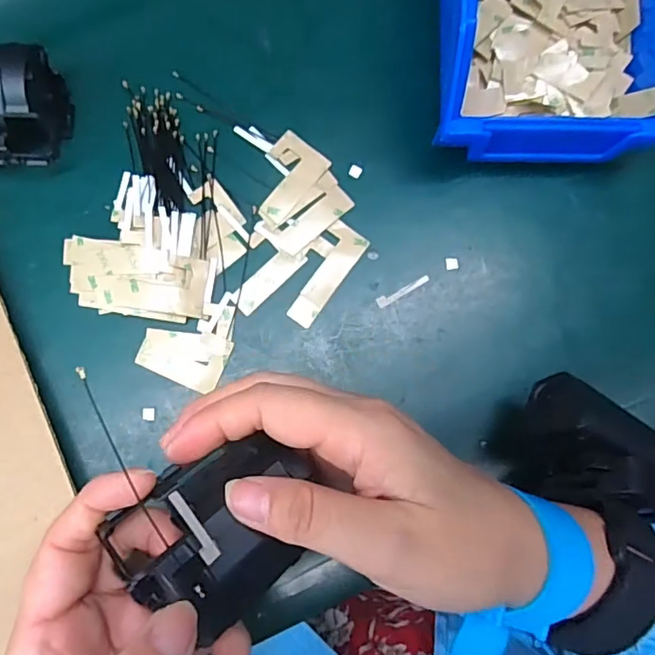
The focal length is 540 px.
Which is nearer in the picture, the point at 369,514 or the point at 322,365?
the point at 369,514

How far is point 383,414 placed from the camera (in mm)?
178

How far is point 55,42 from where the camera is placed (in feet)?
0.900

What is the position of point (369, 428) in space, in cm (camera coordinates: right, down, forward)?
(1.2, 3.2, 17.3)

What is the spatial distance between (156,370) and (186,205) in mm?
85

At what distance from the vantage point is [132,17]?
0.285 m

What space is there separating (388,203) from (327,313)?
2.54 inches

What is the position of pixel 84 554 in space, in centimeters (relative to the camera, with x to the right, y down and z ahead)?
(-8.1, 7.5, 17.0)

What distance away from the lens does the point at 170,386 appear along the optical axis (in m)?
0.259

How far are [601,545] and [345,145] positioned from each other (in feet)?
0.688

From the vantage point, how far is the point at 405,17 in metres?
0.292

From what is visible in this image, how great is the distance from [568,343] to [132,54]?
0.880ft

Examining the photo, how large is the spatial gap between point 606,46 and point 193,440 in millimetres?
268

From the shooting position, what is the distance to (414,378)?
0.271 metres

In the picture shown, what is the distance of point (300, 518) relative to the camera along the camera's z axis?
0.165m

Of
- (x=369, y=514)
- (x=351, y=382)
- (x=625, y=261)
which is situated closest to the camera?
(x=369, y=514)

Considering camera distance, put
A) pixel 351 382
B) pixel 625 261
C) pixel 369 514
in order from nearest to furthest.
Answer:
pixel 369 514 → pixel 351 382 → pixel 625 261

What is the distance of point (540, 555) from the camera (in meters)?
0.180

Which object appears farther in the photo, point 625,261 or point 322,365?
point 625,261

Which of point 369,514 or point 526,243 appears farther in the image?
point 526,243

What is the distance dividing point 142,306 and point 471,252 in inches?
6.53

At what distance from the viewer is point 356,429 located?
17.2 cm

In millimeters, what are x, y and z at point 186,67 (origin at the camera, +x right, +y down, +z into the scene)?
(-77, -137, 286)
